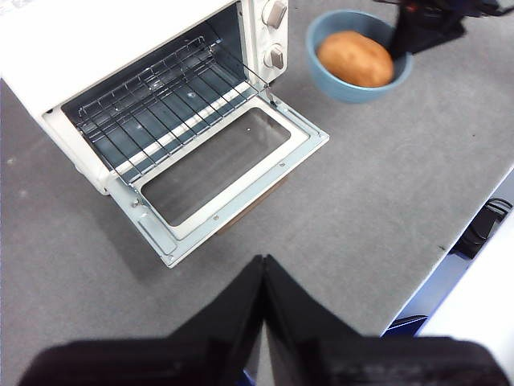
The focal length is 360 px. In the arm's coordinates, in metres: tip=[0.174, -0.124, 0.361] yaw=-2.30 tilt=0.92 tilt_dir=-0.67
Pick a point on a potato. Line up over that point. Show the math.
Potato: at (352, 56)
Where the gripper would land: (287, 382)
Gap right in the image: about 0.088 m
Gap up in the image: about 0.311 m
Image right, in the arm's axes = (cos(yaw), sin(yaw)) = (cos(-2.30), sin(-2.30)) = (-0.666, -0.746)
Image up, in the arm's axes = (-sin(yaw), cos(yaw)) = (0.746, -0.666)
Move = gap right * image right + gap up * image up = 0.088 * (-0.666, -0.746) + 0.311 * (0.746, -0.666) = (0.173, -0.273) m
Target = tip + move = (0.174, -0.124) + (0.173, -0.273) = (0.347, -0.397) m
Distance to move = sqrt(0.173^2 + (-0.273)^2) = 0.323 m
Lined up to begin with (within 0.02 m)? 0.323 >= 0.02, so no
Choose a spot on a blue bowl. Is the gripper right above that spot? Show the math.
Blue bowl: at (329, 23)
Where the gripper would land: (287, 382)
Gap right in the image: about 0.071 m
Gap up in the image: about 0.381 m
Image right, in the arm's axes = (cos(yaw), sin(yaw)) = (cos(-2.30), sin(-2.30)) = (-0.666, -0.746)
Image up, in the arm's axes = (-sin(yaw), cos(yaw)) = (0.746, -0.666)
Move = gap right * image right + gap up * image up = 0.071 * (-0.666, -0.746) + 0.381 * (0.746, -0.666) = (0.237, -0.307) m
Target = tip + move = (0.174, -0.124) + (0.237, -0.307) = (0.411, -0.431) m
Distance to move = sqrt(0.237^2 + (-0.307)^2) = 0.388 m
Lined up (within 0.02 m)? 0.388 >= 0.02, so no
